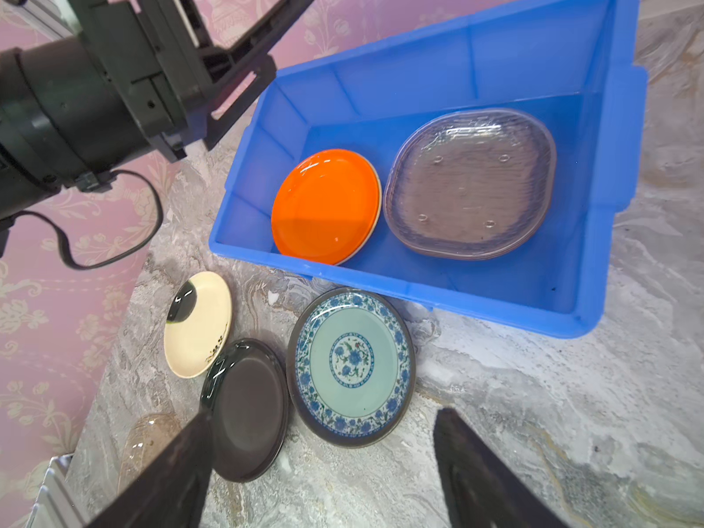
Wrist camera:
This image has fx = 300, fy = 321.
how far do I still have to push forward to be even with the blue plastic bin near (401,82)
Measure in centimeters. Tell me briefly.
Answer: 32.5cm in the pointing direction.
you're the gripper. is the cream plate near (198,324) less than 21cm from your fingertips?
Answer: No
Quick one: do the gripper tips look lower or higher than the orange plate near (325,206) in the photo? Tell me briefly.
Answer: The gripper tips are lower in the photo.
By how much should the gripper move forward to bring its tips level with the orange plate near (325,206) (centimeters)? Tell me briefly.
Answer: 31.4cm along the approach axis.
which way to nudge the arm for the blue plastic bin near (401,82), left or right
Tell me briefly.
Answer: Hmm, right.
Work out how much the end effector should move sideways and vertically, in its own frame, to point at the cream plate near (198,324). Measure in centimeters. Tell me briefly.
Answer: It's 19.9cm left and 21.2cm down.
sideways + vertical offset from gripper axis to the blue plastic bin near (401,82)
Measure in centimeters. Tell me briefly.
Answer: Move the gripper 9.0cm right and 10.5cm up.
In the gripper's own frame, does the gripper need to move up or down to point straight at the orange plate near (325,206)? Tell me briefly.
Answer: Shift down.
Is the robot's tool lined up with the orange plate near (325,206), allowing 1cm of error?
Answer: No
